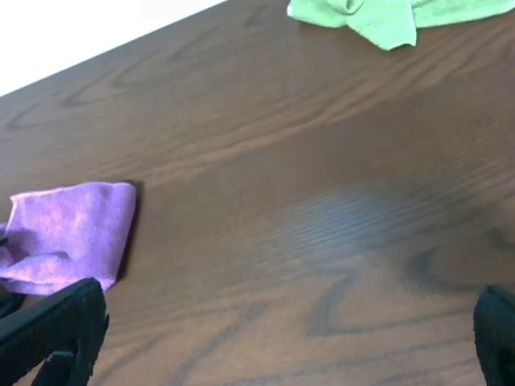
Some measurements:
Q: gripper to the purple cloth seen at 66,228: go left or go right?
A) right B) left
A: B) left
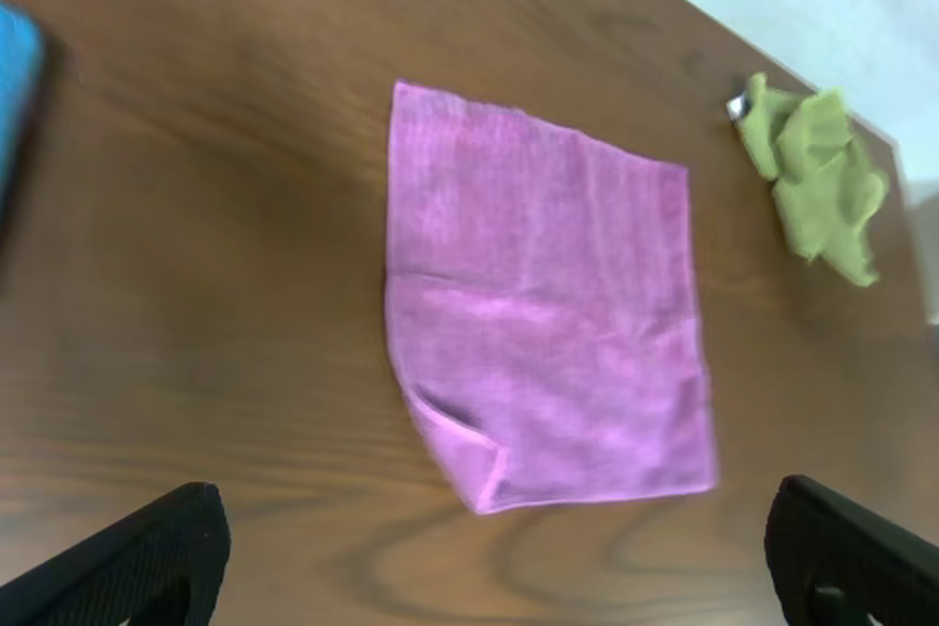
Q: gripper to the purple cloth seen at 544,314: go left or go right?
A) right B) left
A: A) right
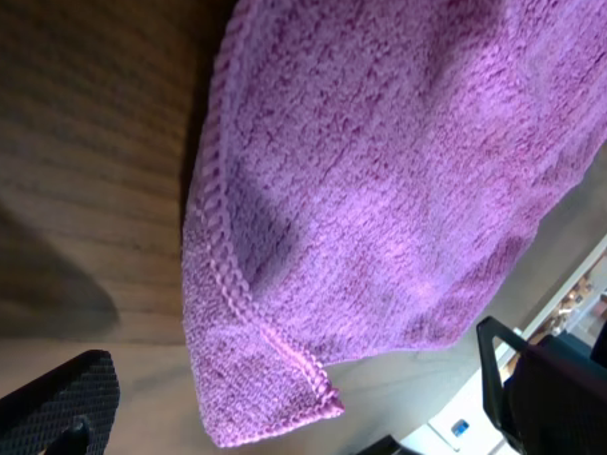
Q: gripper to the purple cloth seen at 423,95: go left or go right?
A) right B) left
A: A) right
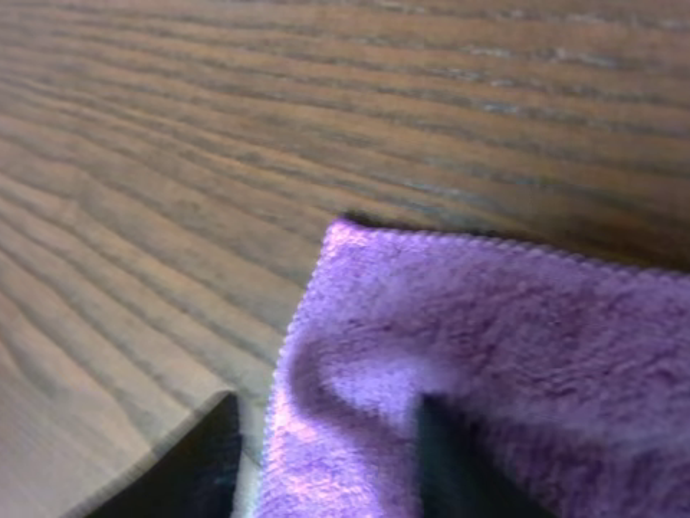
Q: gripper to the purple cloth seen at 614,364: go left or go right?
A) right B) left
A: A) right
